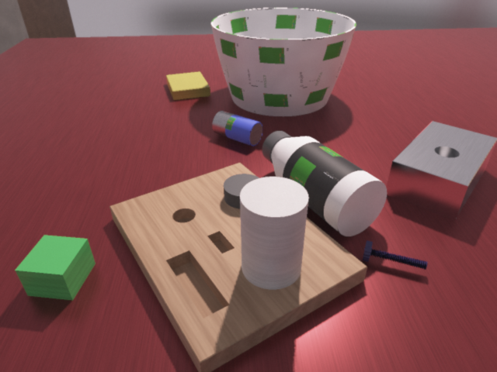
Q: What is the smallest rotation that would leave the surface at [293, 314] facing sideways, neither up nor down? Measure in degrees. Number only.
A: 1
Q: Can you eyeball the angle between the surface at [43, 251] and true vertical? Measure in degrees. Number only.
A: 90
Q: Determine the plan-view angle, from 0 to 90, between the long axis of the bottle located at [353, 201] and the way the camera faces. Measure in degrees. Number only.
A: 31
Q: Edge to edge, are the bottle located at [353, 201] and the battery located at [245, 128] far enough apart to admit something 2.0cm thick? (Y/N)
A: Y
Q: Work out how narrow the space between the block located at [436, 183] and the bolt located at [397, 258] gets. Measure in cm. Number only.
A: 6.8
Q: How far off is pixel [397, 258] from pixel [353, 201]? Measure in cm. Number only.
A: 4.8
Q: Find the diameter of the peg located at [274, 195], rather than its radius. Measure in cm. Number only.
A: 3.9
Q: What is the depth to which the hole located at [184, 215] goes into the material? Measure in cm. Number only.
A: 1.0
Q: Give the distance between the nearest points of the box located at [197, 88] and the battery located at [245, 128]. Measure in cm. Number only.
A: 10.4
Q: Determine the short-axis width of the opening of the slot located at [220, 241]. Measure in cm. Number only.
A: 1.0
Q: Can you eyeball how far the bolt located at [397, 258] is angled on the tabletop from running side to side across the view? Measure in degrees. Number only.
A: 21
